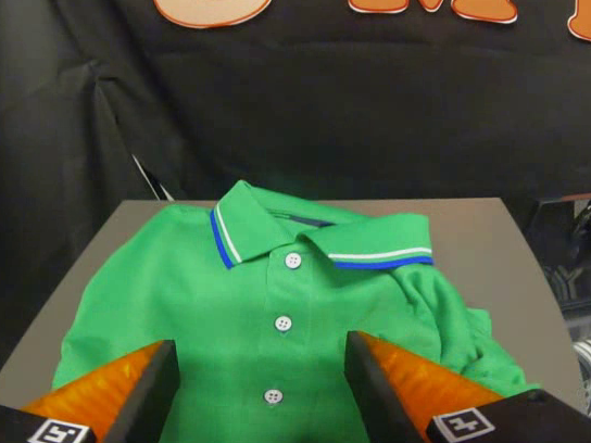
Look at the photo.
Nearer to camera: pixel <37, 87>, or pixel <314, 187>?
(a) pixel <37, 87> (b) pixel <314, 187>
a
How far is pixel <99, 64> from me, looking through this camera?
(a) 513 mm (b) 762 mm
b
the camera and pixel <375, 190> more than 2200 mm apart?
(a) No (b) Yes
a
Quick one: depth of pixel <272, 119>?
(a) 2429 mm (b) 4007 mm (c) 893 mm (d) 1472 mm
c
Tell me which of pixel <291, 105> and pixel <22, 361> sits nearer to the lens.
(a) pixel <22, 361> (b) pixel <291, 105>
a
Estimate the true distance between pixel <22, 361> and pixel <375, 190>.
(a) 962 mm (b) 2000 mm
a
